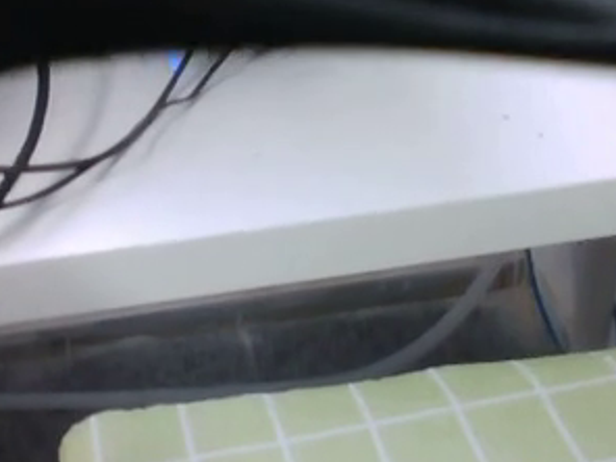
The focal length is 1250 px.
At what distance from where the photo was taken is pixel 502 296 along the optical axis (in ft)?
3.56

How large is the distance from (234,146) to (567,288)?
0.36 m

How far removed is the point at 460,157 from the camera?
1.955ft

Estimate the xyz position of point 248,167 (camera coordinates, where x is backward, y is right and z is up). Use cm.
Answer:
(-59.6, -2.8, 3.0)

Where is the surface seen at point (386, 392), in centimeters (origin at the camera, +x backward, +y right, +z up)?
(-58.7, 3.6, -7.5)

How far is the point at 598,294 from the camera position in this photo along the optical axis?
84.4 centimetres

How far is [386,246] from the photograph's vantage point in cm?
57.2

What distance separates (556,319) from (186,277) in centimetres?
45.4

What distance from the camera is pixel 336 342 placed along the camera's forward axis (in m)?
1.28

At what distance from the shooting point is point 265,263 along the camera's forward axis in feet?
1.85

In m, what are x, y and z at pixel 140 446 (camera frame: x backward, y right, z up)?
(-0.565, -0.075, -0.097)

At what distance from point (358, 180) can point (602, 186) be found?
0.365 feet

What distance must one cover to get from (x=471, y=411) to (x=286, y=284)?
10.2 centimetres

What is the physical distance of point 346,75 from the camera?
0.67 metres

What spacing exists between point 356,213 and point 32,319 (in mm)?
151

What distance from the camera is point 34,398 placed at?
4.690 feet

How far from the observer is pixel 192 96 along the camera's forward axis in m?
0.65
